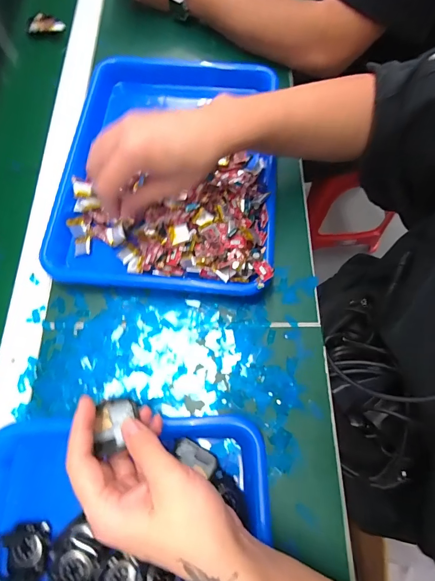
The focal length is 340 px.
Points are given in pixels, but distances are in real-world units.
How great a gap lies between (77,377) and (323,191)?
2.379 ft

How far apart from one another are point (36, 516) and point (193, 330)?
0.21 meters

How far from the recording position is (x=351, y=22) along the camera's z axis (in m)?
0.42

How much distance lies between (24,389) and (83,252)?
0.508 ft

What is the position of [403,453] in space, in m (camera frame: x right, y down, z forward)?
(0.209, 0.184, 0.382)

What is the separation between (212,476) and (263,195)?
28.7 cm

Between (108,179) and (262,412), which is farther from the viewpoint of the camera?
(262,412)

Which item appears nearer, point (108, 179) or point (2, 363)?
point (108, 179)

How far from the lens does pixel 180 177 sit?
0.30 meters

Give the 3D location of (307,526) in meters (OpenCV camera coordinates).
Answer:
(0.081, 0.212, 0.305)

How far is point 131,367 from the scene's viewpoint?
349mm

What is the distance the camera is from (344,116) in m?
0.34

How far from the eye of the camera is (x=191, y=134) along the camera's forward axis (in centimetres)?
28.8

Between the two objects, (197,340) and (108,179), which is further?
(197,340)

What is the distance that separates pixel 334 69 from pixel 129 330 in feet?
1.51

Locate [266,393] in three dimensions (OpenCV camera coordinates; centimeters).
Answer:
(5.0, 10.4, 34.2)

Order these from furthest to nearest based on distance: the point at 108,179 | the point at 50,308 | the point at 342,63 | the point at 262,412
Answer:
the point at 342,63
the point at 50,308
the point at 262,412
the point at 108,179

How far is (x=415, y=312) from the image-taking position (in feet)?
1.06

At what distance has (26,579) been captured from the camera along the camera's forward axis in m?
0.28

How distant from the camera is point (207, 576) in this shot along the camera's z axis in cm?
20.2

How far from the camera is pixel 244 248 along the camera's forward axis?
0.37 meters

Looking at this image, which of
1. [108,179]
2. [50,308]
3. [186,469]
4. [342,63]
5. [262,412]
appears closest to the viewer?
[186,469]

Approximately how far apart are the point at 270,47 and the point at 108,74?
23.5cm
